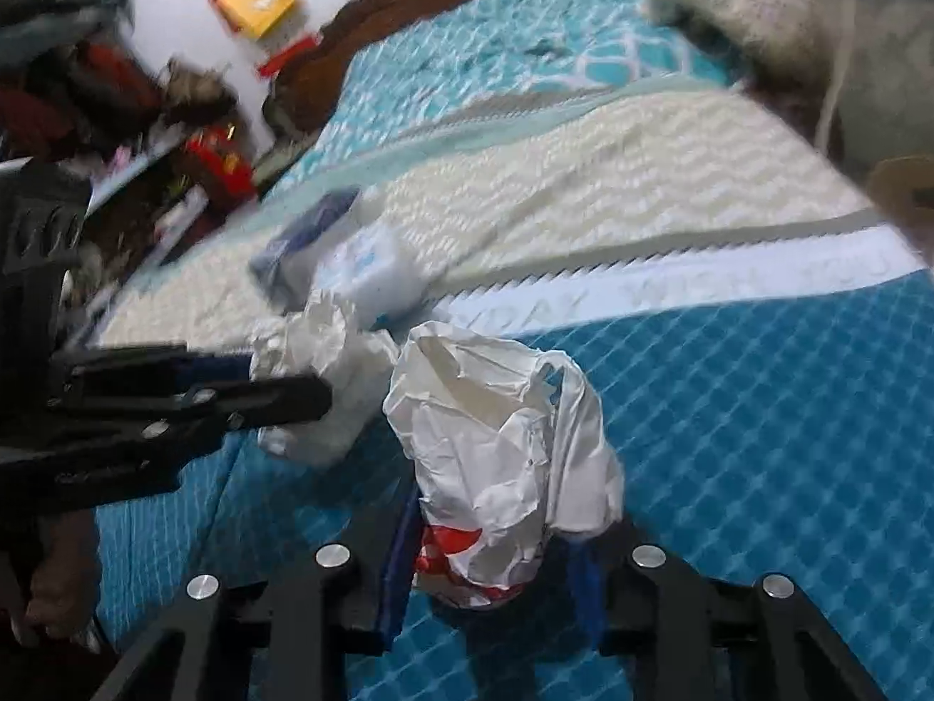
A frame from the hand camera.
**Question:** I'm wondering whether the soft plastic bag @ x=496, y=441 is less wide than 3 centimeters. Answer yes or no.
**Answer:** no

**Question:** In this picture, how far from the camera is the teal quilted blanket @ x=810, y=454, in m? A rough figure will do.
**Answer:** Approximately 0.12 meters.

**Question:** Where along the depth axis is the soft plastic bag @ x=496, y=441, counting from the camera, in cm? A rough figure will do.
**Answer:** The soft plastic bag @ x=496, y=441 sits about 10 centimeters away.

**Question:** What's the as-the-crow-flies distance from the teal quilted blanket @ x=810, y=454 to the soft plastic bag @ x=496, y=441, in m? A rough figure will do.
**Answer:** Around 0.11 meters.

